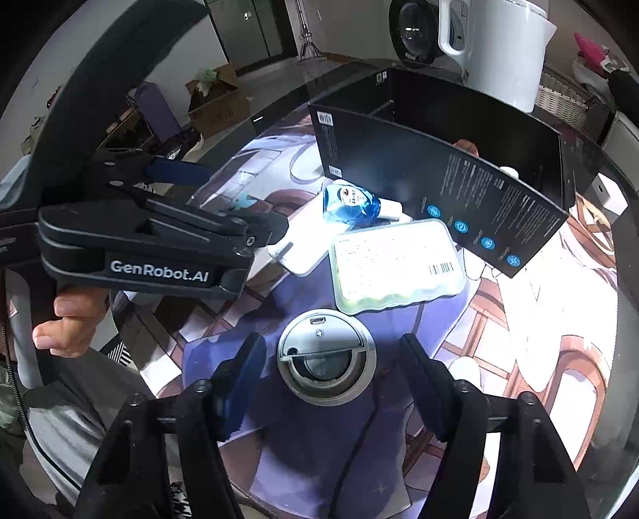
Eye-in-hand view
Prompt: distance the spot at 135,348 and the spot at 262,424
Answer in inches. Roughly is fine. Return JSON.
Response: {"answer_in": 5}

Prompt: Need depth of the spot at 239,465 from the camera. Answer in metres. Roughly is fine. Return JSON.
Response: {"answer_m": 0.11}

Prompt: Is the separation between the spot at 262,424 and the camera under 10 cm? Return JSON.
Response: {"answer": false}

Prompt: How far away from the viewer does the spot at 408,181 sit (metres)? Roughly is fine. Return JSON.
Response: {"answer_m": 0.15}

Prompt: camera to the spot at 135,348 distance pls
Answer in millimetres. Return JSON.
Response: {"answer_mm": 158}

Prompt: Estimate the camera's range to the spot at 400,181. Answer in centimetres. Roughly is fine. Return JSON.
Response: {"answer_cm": 15}

